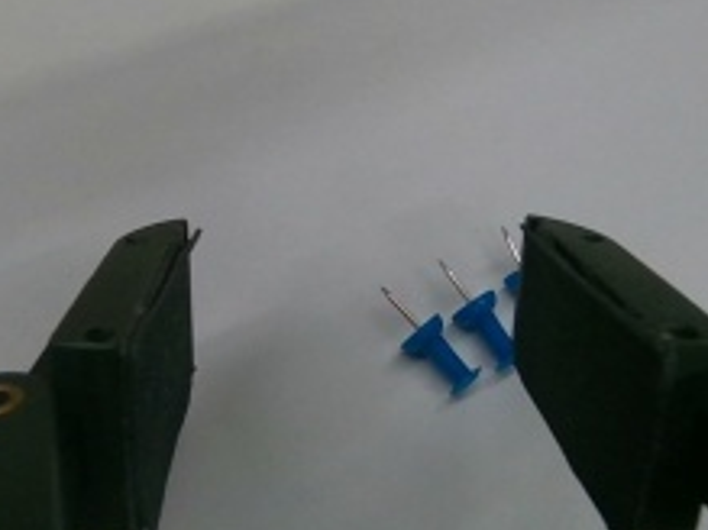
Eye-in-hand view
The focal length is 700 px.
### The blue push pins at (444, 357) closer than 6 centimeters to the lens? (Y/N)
N.

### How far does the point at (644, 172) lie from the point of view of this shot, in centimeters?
16.0 centimeters.

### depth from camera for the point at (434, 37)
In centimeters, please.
17.0 centimeters.

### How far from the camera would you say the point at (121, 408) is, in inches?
2.7 inches.

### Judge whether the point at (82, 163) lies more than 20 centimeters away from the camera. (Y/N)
N.

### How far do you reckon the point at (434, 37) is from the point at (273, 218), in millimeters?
65 millimeters.

